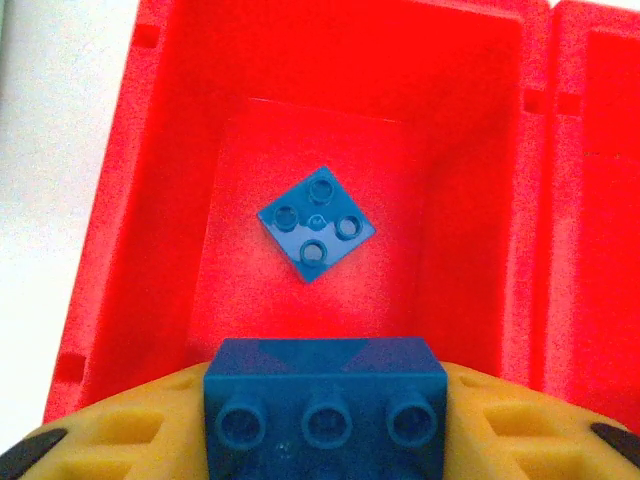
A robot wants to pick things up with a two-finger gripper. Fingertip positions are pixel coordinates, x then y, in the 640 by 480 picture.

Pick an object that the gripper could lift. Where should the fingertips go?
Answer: [[262, 273], [363, 195]]

